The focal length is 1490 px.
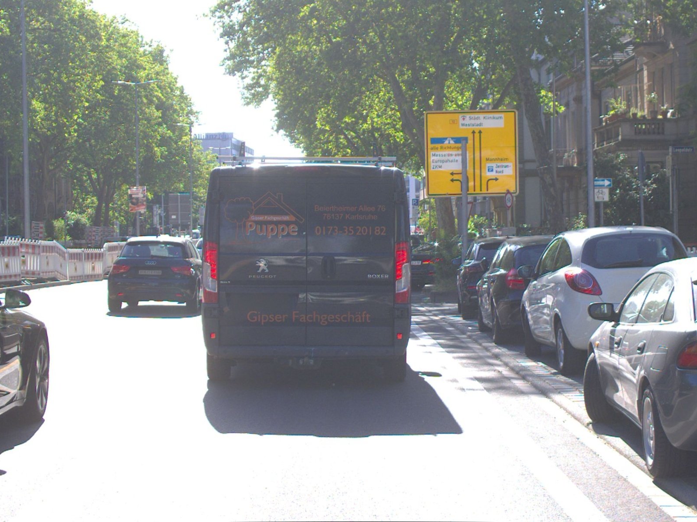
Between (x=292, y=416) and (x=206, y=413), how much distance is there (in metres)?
0.72

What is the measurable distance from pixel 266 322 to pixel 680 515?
6.26 metres

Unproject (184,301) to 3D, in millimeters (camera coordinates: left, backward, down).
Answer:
(3032, -27622, 751)

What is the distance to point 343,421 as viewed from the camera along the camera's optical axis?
12.1 meters

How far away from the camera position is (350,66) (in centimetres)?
5108

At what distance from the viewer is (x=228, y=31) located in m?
58.2

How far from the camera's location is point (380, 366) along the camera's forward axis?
552 inches

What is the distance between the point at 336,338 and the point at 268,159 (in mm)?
1825

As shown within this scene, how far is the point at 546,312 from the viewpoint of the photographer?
55.8 feet

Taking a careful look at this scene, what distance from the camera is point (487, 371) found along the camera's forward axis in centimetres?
1634

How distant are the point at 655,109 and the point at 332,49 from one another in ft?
47.5

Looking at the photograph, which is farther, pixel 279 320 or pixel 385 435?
pixel 279 320

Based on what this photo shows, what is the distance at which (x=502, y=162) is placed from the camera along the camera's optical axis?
178 feet

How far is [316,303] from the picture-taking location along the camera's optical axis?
13.9 meters

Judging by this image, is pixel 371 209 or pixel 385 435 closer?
pixel 385 435

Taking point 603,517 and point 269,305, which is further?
point 269,305

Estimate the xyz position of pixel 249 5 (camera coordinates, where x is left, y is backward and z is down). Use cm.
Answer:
(382, -5752, -980)

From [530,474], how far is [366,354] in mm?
4557

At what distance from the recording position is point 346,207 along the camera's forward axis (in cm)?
1394

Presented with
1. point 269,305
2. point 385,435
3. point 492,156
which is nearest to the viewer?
point 385,435

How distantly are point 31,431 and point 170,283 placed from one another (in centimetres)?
1598

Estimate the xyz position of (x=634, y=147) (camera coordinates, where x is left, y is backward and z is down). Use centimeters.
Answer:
(-1057, -5503, -417)

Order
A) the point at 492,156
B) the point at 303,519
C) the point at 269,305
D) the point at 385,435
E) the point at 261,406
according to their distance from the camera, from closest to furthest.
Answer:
the point at 303,519
the point at 385,435
the point at 261,406
the point at 269,305
the point at 492,156
